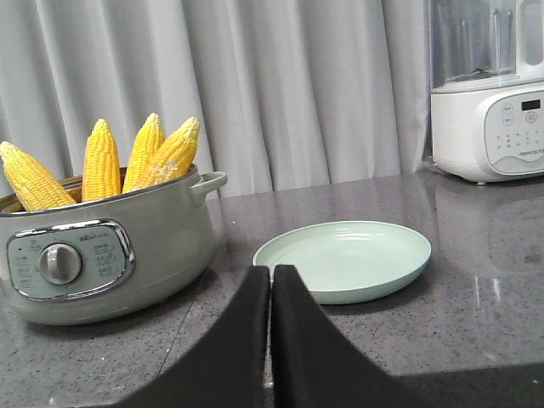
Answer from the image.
How far ahead of your fingertips is the pale green plate at x=344, y=257, counting only the way the gripper faces? Use m.
0.345 meters
For alignment with the pale green plate at x=344, y=257, what lateral step should the arm take? Use m.
Right by 0.090 meters
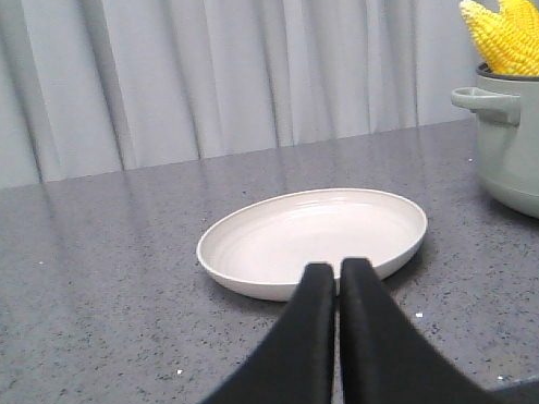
How far ahead of your fingertips is the cream plate at x=311, y=240, counting only the way the gripper faces? Use m.
0.334 meters
For alignment with the cream plate at x=311, y=240, what lateral step should the arm take? Use m.
Left by 0.015 meters
